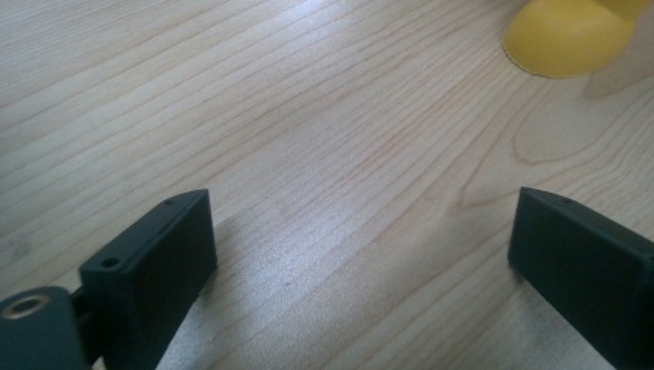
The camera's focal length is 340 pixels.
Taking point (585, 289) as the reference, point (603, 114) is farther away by 0.055 m.
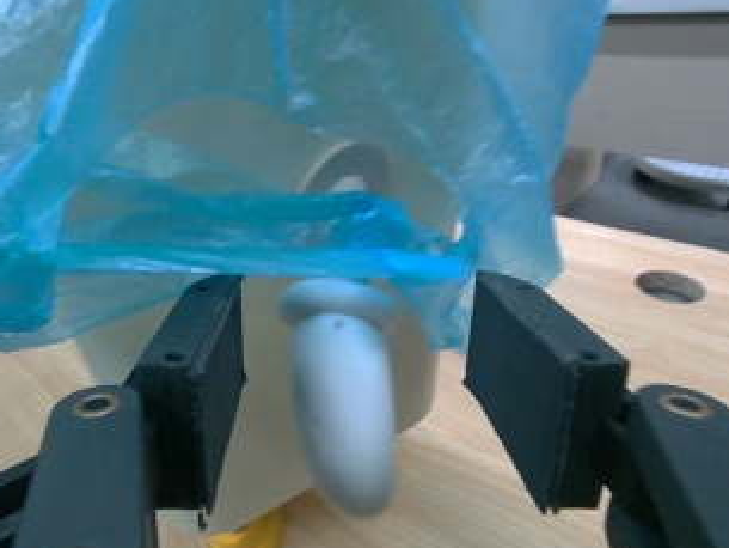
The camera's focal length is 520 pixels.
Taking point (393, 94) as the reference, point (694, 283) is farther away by 0.347 m.
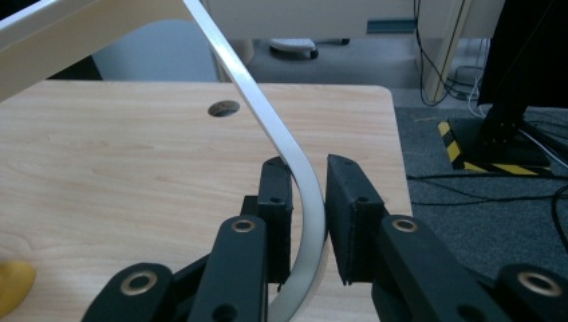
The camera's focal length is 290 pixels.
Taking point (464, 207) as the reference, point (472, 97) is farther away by 0.483 m.
